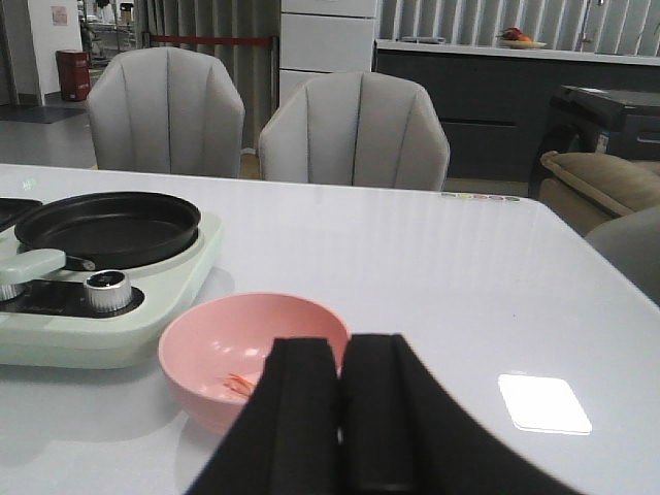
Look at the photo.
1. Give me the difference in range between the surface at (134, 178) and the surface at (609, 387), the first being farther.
450 millimeters
